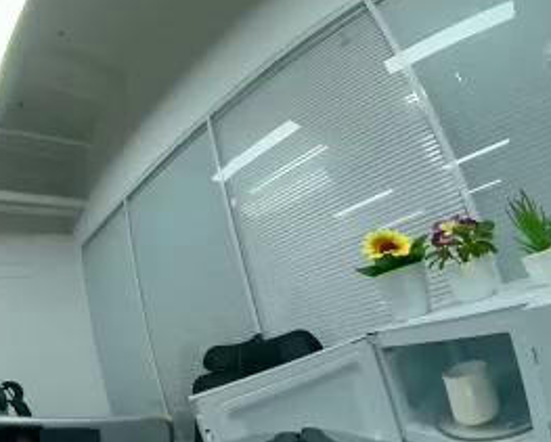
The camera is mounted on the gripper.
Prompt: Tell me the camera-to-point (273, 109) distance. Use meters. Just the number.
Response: 1.65

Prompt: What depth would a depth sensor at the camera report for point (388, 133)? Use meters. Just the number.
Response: 1.23

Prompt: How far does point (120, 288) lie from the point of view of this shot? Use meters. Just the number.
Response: 2.45

